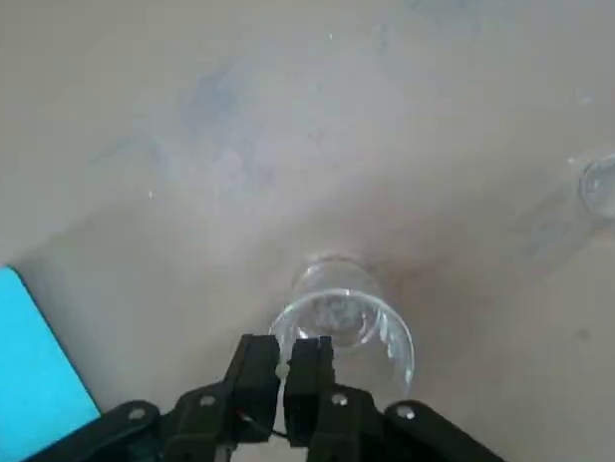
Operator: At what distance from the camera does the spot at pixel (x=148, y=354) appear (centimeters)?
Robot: ~30.8 centimeters
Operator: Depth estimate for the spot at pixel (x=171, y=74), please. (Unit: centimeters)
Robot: ~28.1 centimeters
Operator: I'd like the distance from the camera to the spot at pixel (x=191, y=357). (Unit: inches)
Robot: ~12.1 inches
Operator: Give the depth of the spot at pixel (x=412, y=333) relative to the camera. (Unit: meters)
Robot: ~0.295 meters
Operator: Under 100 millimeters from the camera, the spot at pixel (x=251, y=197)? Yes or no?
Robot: No
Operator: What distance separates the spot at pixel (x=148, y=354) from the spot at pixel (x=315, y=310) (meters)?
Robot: ~0.140 meters
